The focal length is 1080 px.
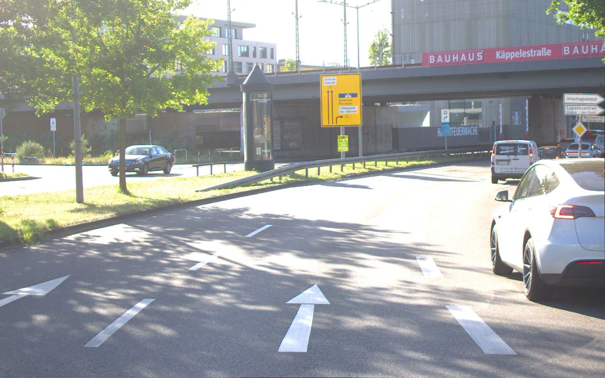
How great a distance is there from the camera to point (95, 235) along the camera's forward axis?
2038 centimetres

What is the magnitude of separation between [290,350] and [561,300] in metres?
3.68

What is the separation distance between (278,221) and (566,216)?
14.4m

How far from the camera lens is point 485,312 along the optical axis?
11553mm

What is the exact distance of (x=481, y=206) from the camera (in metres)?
32.0

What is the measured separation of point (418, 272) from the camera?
1548 cm

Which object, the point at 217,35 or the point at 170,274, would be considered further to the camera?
the point at 217,35

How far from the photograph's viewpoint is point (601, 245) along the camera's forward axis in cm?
1082

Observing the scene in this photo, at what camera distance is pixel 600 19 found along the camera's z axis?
20.4 metres

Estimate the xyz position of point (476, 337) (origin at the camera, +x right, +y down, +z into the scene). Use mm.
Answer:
(1599, 1373, 9781)

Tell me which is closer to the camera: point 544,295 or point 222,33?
point 544,295

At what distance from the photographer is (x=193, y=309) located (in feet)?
37.3

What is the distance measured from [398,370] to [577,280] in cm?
341

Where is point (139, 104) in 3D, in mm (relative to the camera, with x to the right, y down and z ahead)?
(-4838, -2418, 32505)

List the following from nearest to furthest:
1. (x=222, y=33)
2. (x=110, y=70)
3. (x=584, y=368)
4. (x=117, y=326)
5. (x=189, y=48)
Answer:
(x=584, y=368) < (x=117, y=326) < (x=110, y=70) < (x=189, y=48) < (x=222, y=33)

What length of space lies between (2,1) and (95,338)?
13.8m

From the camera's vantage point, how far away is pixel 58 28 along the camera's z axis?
2592 centimetres

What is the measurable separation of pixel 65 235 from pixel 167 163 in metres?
34.3

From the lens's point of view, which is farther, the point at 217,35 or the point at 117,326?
the point at 217,35

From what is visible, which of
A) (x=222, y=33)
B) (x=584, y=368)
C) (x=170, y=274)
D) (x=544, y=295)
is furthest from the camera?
(x=222, y=33)

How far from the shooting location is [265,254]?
17.7m

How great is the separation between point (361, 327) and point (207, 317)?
5.17 ft

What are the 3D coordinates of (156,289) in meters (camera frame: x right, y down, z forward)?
(-1.73, 1.25, 12.99)
